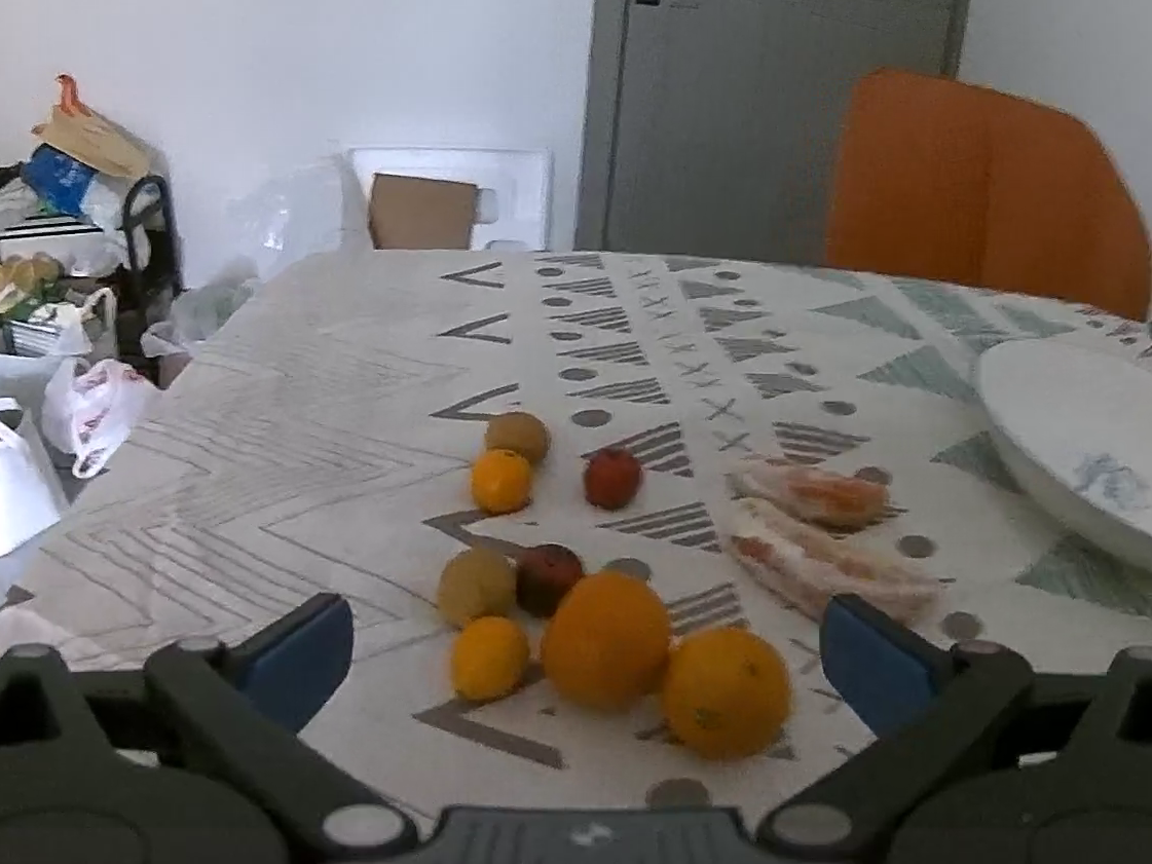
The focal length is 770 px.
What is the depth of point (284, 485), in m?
0.302
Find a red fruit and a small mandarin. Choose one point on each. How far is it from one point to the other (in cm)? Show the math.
Red fruit: pixel (610, 478), depth ≈ 30.8 cm
Small mandarin: pixel (492, 656), depth ≈ 22.3 cm
Difference in the image plane ≈ 6.1 cm
Depth difference = 30.8 − 22.3 = 8.5 cm
Distance = √(difference in the image plane² + depth difference²) = √(6.1² + 8.5²) = 10.5 cm
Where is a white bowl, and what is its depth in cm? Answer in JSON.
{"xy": [1130, 454], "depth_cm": 36.8}
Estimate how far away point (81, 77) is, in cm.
143.8
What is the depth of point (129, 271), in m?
1.505
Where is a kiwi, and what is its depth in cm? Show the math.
Location: (516, 433)
Edges: (487, 425), (549, 444)
Size in the image = √((549 − 487)² + (444 − 425)²) = 65 px
Physical size ≈ 2.7 cm
Distance = focal length × physical size ÷ size in the image = 770 × 2.7 ÷ 65 = 32.0 cm
